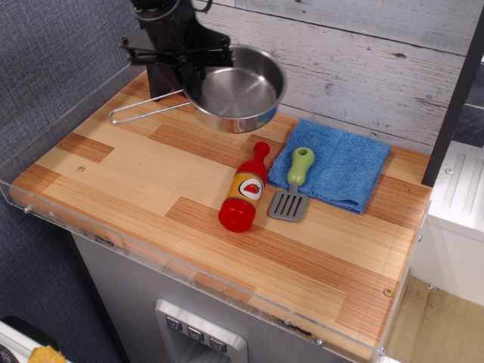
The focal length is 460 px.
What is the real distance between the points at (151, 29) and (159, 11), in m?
0.022
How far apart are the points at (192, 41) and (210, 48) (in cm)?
2.0
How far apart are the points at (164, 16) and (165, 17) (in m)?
0.001
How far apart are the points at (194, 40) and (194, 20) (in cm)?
2.3
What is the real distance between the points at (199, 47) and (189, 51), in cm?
1.0
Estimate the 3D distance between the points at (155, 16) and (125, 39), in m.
0.070
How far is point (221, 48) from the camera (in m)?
0.399
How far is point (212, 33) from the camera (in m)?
0.406
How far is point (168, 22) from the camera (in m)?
0.373
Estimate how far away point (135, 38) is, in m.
0.421
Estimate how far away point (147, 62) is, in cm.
43.6
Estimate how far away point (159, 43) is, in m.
0.399
